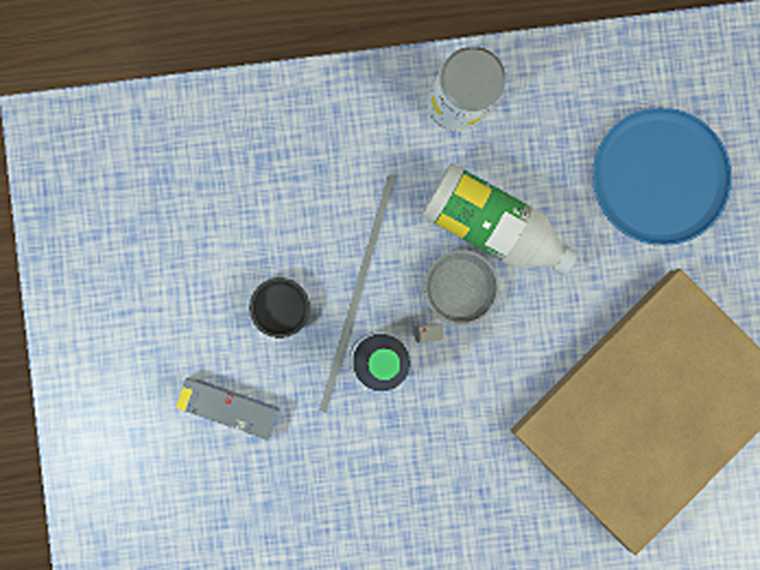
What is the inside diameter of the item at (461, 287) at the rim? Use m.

0.075 meters

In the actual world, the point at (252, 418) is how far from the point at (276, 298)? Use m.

0.135 meters

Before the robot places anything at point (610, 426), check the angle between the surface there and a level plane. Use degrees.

0 deg

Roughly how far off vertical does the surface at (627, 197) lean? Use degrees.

90 deg

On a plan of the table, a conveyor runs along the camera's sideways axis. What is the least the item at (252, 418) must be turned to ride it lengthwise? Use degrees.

19 deg

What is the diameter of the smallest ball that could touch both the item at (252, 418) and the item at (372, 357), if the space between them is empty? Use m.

0.089 meters

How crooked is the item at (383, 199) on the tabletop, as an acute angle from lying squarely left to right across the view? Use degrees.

74 deg

